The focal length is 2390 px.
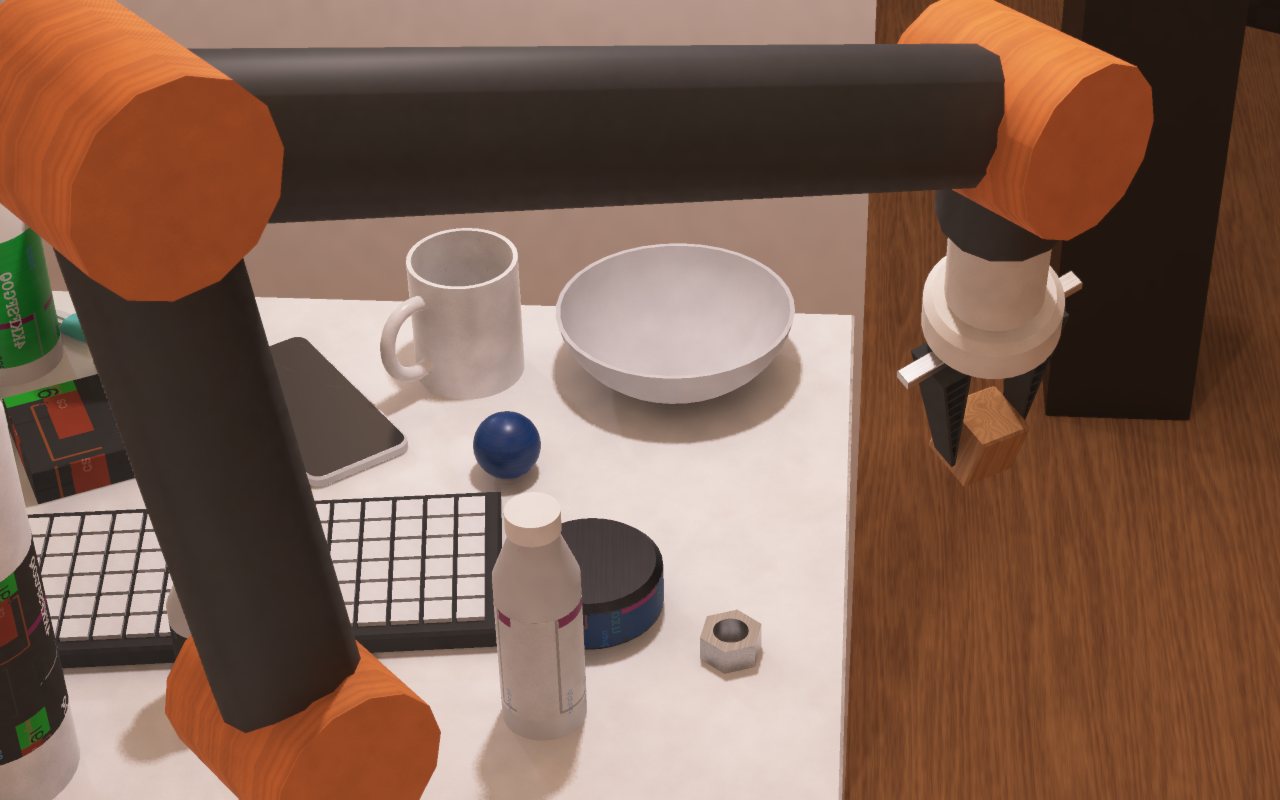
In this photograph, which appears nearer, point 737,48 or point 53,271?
point 737,48

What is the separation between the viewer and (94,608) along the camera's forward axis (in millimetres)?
1399

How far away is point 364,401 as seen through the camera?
156.7 centimetres

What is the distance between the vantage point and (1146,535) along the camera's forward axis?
8.913 ft

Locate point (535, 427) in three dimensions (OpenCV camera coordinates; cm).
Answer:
(-6.6, 1.7, 150.1)

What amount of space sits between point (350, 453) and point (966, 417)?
1.362 ft

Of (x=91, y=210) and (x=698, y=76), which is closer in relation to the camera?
(x=91, y=210)

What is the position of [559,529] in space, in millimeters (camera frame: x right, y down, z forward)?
(-42, 68, 1257)

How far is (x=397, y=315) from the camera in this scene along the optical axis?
153.0cm

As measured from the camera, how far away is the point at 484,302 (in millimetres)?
1538

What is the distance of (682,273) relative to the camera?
1.639 meters

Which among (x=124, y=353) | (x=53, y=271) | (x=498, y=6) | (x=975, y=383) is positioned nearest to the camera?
(x=124, y=353)

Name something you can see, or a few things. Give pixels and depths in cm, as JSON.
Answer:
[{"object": "ball", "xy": [506, 445], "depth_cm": 148.2}, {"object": "phone", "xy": [331, 415], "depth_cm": 155.5}]

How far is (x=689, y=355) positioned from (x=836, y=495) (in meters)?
0.172

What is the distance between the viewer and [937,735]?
2.467 metres

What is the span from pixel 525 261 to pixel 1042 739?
2.660 ft

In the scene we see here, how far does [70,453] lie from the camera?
150.1 cm

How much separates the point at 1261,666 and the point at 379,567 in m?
1.397
